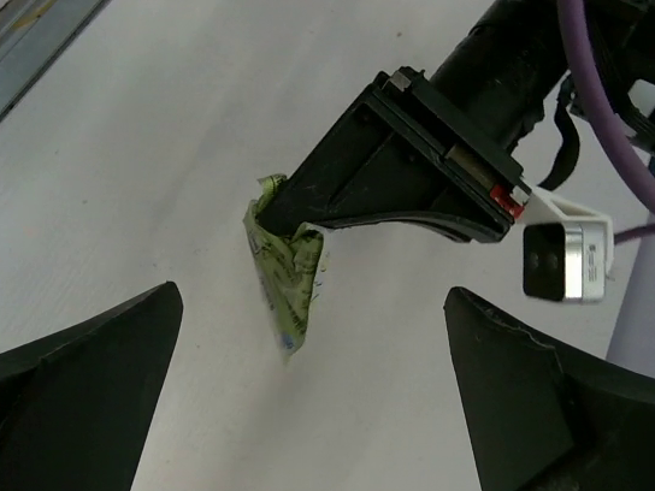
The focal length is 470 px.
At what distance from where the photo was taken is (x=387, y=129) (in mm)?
229

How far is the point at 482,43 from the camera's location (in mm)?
237

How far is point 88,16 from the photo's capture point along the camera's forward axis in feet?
1.129

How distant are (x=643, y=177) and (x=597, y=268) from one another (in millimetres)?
71

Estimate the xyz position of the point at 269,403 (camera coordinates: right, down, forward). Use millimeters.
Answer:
(-49, 132, 394)

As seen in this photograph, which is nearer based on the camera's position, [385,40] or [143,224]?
[143,224]

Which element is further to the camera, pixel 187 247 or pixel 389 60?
pixel 389 60

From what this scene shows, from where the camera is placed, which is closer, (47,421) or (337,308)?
(47,421)

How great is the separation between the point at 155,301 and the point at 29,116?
0.872 ft

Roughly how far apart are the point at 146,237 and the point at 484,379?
0.978 feet

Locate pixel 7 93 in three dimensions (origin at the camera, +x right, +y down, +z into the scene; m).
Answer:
(-0.215, -0.103, 0.315)

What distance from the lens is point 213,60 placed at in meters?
0.386

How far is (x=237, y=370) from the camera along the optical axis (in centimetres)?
38.2

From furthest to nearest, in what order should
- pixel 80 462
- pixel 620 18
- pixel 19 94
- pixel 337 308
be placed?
pixel 337 308 > pixel 19 94 > pixel 620 18 > pixel 80 462

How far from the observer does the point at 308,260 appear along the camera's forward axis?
23.6 centimetres

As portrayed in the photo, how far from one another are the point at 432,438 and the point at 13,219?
1.366ft

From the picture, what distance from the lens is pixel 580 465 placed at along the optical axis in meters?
0.071

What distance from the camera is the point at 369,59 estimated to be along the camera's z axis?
46.3cm

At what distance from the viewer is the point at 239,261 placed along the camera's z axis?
387 millimetres

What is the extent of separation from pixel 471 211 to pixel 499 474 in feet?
0.483

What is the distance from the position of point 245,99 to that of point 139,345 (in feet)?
1.036

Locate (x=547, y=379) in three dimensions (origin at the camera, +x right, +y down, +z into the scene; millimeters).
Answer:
(39, 24, 82)

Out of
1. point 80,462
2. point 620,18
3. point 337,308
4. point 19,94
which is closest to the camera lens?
point 80,462
